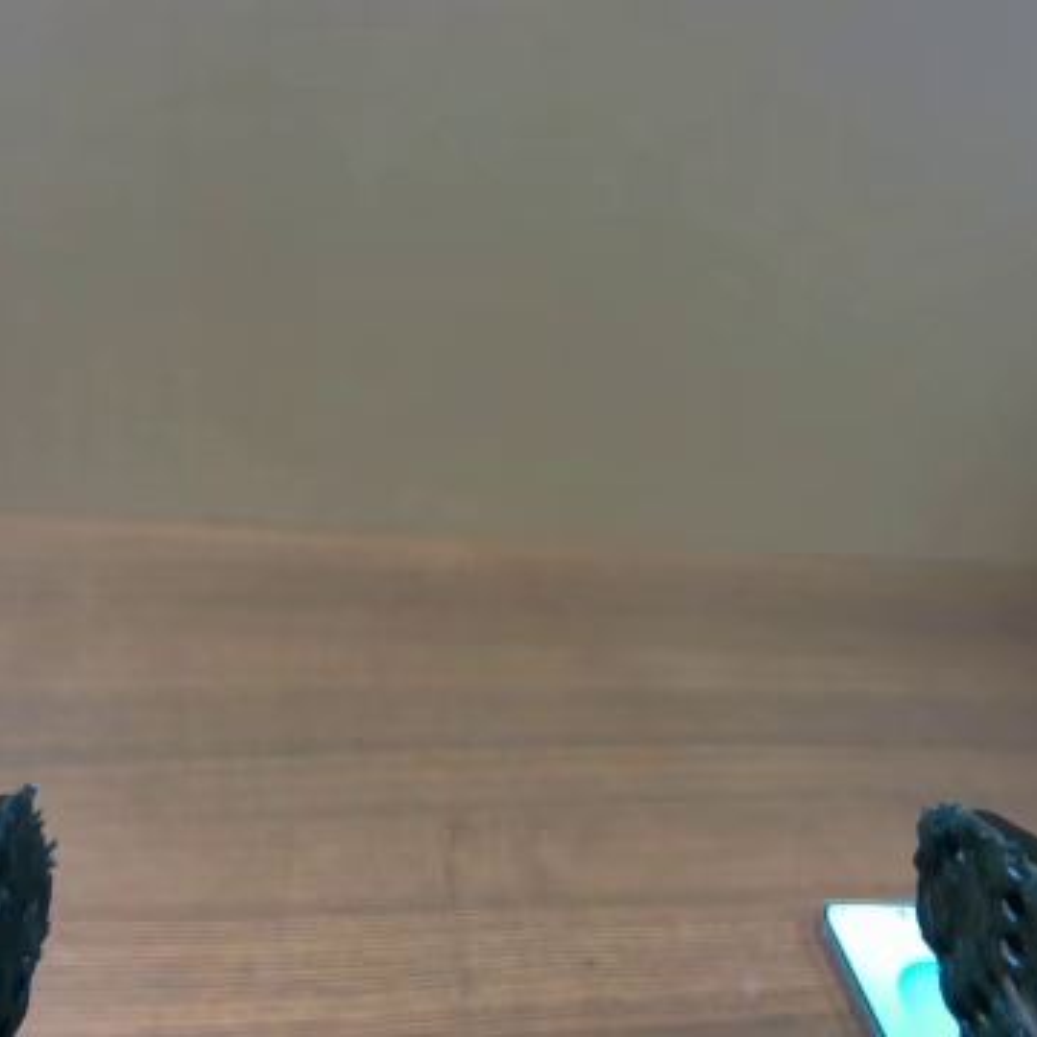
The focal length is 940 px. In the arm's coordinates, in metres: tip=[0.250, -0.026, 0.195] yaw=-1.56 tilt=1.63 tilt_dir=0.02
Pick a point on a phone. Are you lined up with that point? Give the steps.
Phone: at (877, 940)
Going straight down, the gripper lands: below the image
Gap right in the image ~ 0.174 m
Gap up in the image ~ 0.195 m
Image right, in the arm's axes = (cos(yaw), sin(yaw)) = (cos(-1.56), sin(-1.56)) = (0.011, -1.000)
Image up, in the arm's axes = (-sin(yaw), cos(yaw)) = (1.000, 0.011)
Move = gap right * image right + gap up * image up = 0.174 * (0.011, -1.000) + 0.195 * (1.000, 0.011) = (0.197, -0.172) m
Goal = tip + move = (0.250, -0.026) + (0.197, -0.172) = (0.447, -0.198) m
Length of the move = sqrt(0.197**2 + (-0.172)**2) = 0.262 m
Lined up (within 0.02 m)? 0.262 >= 0.02, so no
